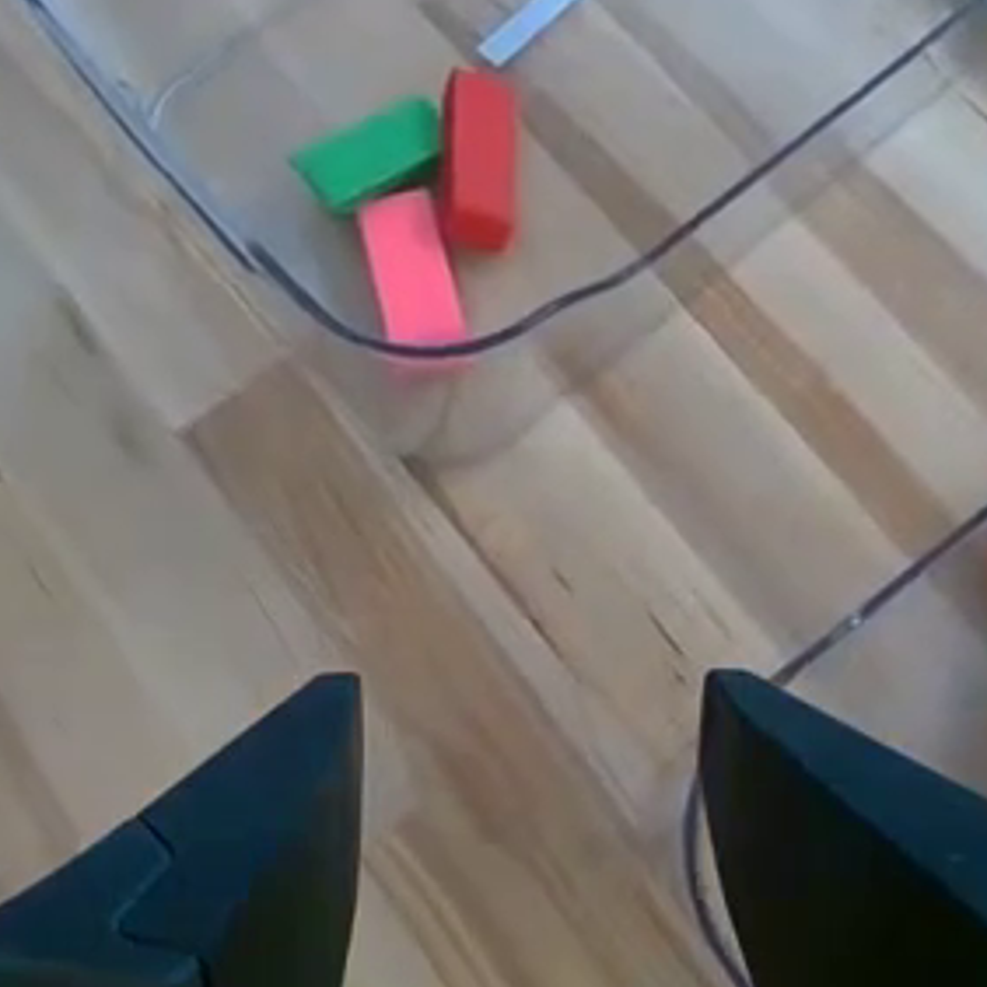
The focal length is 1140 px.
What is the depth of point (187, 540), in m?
0.31
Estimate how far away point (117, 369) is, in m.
0.32
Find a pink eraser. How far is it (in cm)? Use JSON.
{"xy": [411, 278], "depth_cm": 31.7}
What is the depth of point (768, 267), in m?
0.33
